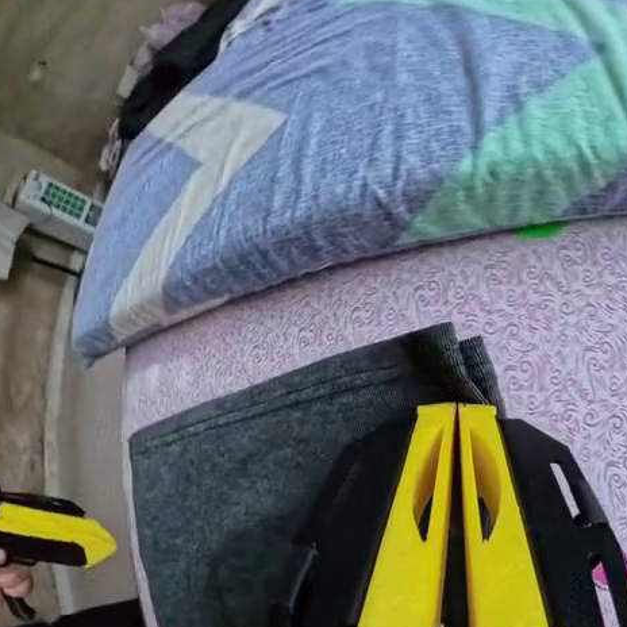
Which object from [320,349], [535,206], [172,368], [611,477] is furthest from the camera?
[172,368]

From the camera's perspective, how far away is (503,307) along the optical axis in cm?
18.6

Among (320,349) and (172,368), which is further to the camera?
(172,368)

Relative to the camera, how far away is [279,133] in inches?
10.35

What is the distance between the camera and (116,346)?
0.372 meters

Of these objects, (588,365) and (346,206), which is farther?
(346,206)

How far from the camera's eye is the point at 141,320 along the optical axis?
0.331m

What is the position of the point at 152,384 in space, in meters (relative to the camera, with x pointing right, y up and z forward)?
(-0.146, -0.055, 0.334)

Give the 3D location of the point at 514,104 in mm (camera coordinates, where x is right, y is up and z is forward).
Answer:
(90, 113, 166)

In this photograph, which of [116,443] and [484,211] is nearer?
[484,211]

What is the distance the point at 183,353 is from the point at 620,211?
1.071 ft

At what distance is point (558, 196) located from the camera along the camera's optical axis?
16.1 cm

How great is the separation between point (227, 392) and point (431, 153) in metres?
0.207

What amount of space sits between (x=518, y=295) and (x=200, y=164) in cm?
26.0

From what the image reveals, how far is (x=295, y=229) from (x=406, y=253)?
2.67 inches

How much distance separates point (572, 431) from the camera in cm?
14.3

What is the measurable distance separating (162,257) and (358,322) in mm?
165

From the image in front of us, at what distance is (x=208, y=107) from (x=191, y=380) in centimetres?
24.0

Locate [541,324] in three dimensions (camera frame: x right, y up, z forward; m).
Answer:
(0.114, -0.001, 0.171)

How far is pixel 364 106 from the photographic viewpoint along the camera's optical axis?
0.225 metres

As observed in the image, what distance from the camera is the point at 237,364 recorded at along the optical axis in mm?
286

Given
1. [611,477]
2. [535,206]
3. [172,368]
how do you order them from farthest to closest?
[172,368]
[535,206]
[611,477]

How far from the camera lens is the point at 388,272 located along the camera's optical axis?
0.775 ft
